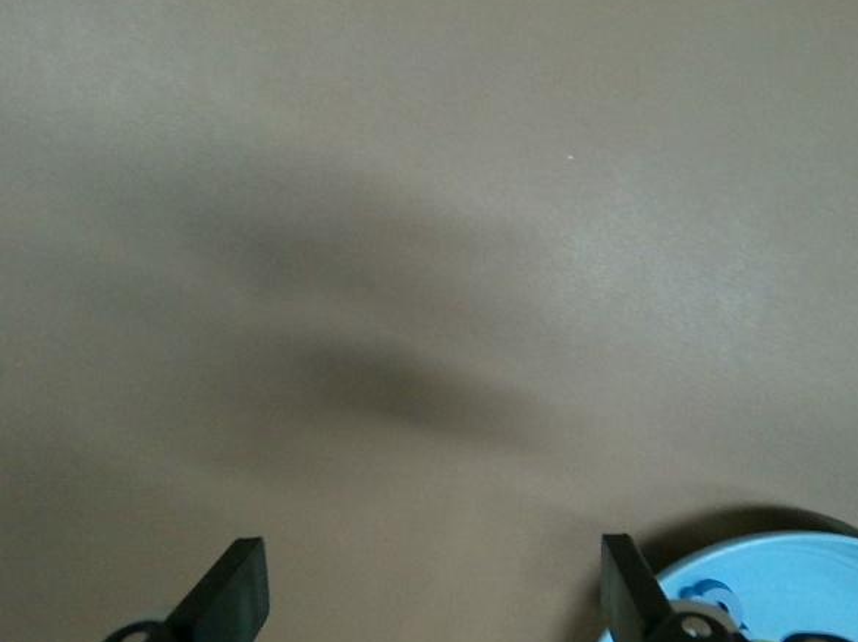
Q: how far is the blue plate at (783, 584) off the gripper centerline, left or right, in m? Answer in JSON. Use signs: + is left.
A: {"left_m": -0.160}
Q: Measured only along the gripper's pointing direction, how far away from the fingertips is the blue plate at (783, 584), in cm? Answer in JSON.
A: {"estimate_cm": 9.5}
